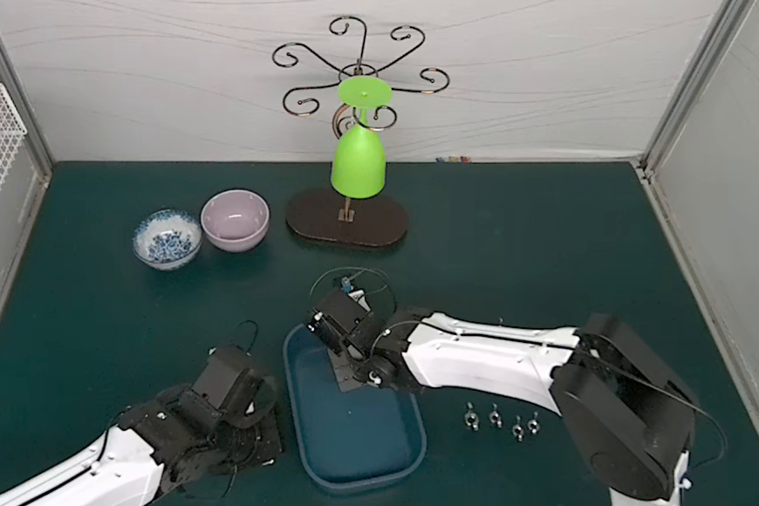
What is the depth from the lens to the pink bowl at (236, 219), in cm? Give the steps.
Real size ≈ 11.9 cm
Edges: (201, 219), (272, 219)
Size in pixels = 272 − 201 = 71 px
Focal length ≈ 640 px
Distance from the camera = focal length × real size / size in pixels = 640 × 11.9 / 71 = 107.3 cm
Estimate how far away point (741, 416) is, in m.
0.92
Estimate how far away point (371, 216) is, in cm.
113.7
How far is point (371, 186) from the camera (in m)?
0.97
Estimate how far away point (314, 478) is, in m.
0.80
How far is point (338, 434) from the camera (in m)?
0.89
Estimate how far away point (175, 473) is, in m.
0.60
